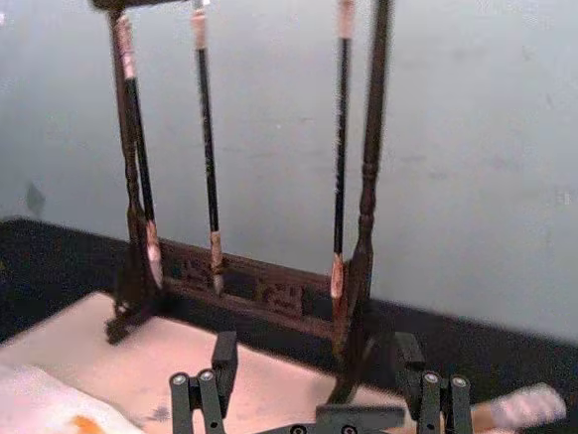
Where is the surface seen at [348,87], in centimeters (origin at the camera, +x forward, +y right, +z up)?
(26.5, 4.0, 8.8)

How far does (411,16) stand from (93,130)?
20.47 inches

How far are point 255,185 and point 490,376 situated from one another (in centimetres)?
35.0

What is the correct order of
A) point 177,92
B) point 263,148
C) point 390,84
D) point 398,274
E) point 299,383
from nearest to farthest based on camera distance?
1. point 299,383
2. point 390,84
3. point 398,274
4. point 263,148
5. point 177,92

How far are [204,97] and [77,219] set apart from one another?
0.554 meters

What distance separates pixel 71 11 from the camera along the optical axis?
58.8 cm

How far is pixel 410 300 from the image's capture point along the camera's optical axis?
479 mm

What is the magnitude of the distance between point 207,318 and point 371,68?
1.075 feet

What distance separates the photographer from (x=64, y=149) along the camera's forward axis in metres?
0.701

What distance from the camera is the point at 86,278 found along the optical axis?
57.4cm

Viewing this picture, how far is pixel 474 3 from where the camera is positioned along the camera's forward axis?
0.355m

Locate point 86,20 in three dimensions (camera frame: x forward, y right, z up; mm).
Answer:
(579, -297, 289)

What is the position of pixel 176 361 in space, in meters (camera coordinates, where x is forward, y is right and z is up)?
(0.392, -0.113, -0.145)

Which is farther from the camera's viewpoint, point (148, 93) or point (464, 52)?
point (148, 93)

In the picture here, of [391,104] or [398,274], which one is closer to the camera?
[391,104]

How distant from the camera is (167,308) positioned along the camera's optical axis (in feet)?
1.554

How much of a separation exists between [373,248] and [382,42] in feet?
0.914

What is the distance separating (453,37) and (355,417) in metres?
0.347

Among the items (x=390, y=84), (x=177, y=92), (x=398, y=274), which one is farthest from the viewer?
(x=177, y=92)

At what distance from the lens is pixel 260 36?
463 mm

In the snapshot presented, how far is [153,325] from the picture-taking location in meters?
0.446

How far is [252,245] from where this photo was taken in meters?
0.569

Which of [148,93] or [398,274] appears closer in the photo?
[398,274]
